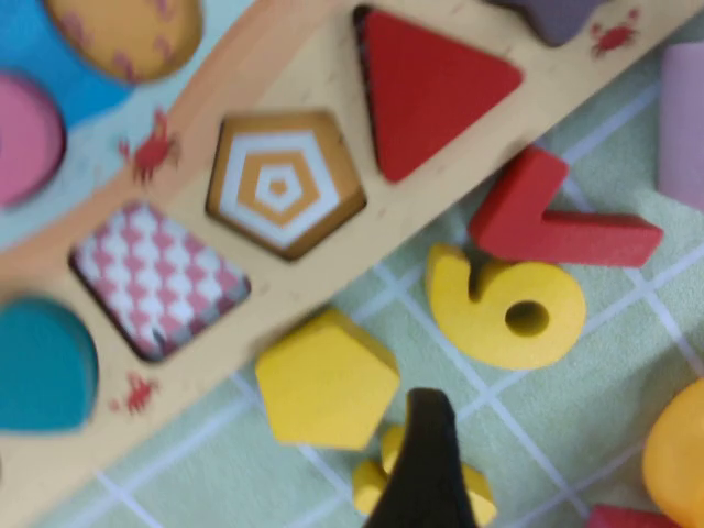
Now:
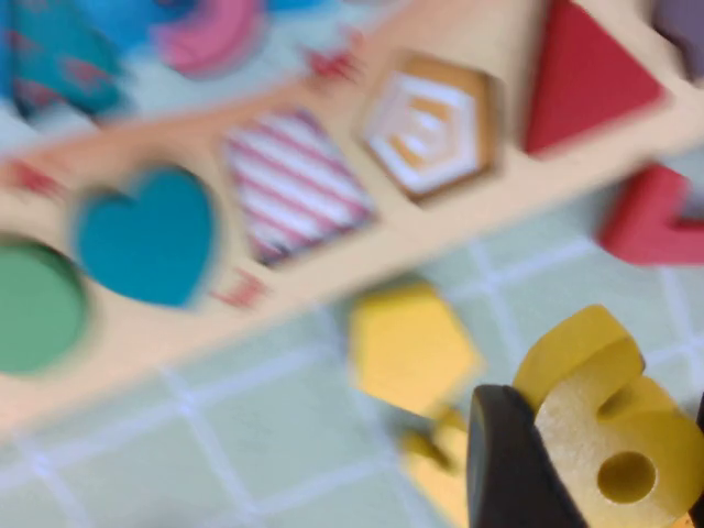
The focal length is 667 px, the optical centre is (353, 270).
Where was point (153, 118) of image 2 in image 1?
out of view
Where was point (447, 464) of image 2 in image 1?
hidden
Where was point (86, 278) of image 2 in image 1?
out of view
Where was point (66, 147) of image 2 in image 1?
out of view
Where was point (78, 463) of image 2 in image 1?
out of view
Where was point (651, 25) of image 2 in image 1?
out of view
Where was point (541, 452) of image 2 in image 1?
on the gripper
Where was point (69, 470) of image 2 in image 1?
out of view
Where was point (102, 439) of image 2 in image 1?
out of view
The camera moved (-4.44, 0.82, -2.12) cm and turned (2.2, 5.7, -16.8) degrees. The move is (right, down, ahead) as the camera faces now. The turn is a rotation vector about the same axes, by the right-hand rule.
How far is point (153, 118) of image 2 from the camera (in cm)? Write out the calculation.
Same point in image 1: out of view, so can't triangulate
Depth by eye ≈ 16.8 cm
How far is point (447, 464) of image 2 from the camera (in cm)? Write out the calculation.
Same point in image 1: hidden, so can't triangulate
Depth by eye ≈ 19.0 cm
